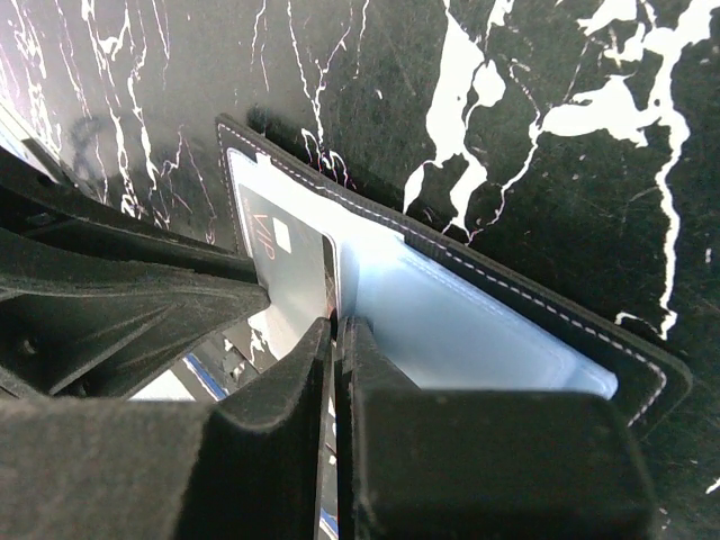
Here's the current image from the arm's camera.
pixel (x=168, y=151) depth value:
0.212 m
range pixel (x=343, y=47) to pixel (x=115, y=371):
0.136 m
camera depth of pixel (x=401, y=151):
0.118 m
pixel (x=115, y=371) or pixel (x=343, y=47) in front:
pixel (x=343, y=47)
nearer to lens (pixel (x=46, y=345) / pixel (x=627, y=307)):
pixel (x=627, y=307)
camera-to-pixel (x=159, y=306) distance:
0.153 m
